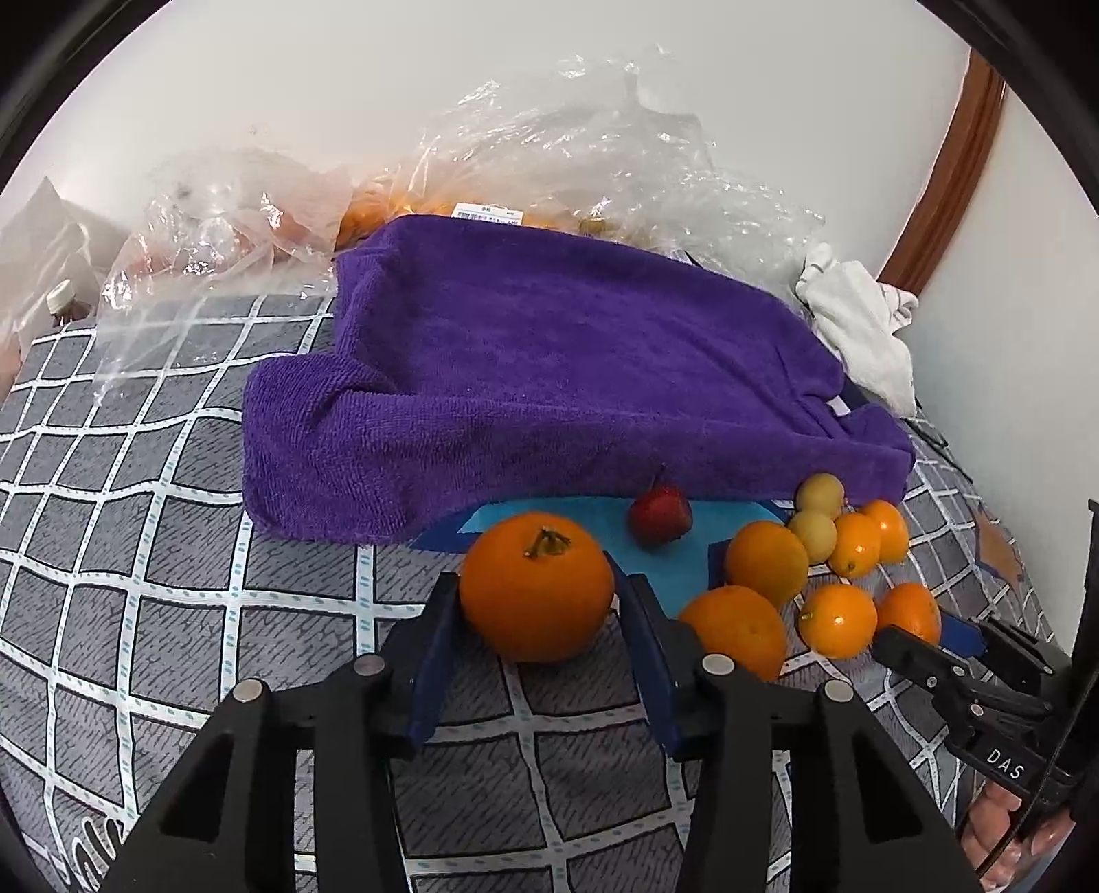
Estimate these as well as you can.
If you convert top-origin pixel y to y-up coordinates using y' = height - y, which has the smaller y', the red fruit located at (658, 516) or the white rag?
The red fruit.
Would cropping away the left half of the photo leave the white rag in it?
Yes.
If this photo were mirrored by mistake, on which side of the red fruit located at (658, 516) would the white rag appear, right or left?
Left.
